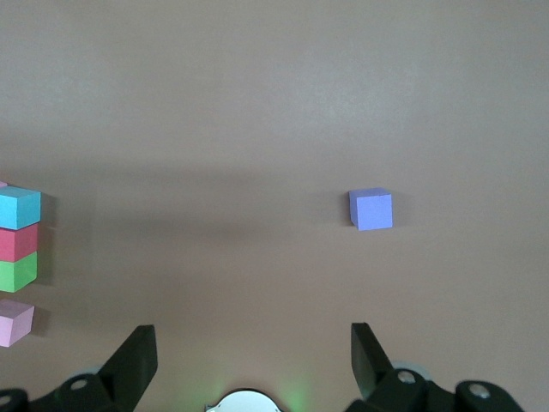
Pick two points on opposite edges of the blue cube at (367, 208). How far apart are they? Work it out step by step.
True size ≈ 7.1 cm
Endpoints: (350, 210), (391, 207)
Size in pixels = √((391 − 350)² + (210 − 207)²) = 41 px
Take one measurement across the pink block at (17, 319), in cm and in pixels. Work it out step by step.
True size ≈ 7.3 cm
Endpoints: (17, 302), (17, 340)
Size in pixels = 340 − 302 = 38 px
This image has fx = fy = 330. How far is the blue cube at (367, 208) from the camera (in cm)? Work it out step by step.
Distance from the camera = focal length × true size ÷ size in pixels = 330 × 7.1 ÷ 41 = 57.1 cm
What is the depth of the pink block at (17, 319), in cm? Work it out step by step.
Distance from the camera = focal length × true size ÷ size in pixels = 330 × 7.3 ÷ 38 = 63.4 cm
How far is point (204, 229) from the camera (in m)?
0.642
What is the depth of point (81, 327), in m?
0.694
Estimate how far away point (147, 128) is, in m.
0.600
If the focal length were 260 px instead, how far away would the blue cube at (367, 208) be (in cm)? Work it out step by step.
Distance from the camera = focal length × true size ÷ size in pixels = 260 × 7.1 ÷ 41 = 45.0 cm
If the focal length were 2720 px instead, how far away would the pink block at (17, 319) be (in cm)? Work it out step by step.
Distance from the camera = focal length × true size ÷ size in pixels = 2720 × 7.3 ÷ 38 = 522.5 cm
